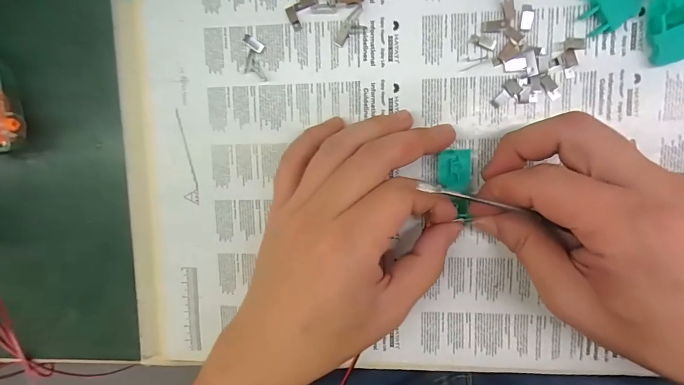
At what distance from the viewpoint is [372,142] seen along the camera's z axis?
183mm

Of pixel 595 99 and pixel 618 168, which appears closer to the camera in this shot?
pixel 618 168

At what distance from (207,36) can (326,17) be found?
2.89 inches

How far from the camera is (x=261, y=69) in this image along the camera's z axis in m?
0.218

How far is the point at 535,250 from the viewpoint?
0.600 ft

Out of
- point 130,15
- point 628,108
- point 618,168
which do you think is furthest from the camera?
point 130,15

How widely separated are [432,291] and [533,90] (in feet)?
0.427

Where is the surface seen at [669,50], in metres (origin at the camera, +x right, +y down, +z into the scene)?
(0.172, -0.074, 0.189)

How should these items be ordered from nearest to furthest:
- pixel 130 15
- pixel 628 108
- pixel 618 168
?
pixel 618 168, pixel 628 108, pixel 130 15

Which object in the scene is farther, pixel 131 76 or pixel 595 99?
pixel 131 76

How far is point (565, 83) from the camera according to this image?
20.1 cm

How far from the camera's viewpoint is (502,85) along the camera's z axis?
204 mm

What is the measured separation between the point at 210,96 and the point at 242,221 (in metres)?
0.080

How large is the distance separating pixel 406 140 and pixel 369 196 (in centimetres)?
3.9

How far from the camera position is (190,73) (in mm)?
223

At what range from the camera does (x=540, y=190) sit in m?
0.161

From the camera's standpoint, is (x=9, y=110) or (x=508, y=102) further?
(x=9, y=110)

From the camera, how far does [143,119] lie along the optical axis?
0.753 feet

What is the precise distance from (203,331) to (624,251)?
0.236 metres

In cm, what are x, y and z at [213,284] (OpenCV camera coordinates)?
(-8.5, 6.1, 23.7)

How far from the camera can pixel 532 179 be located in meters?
0.166

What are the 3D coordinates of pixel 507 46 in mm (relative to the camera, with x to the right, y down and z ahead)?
(92, -81, 200)

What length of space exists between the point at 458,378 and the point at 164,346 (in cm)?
23.2
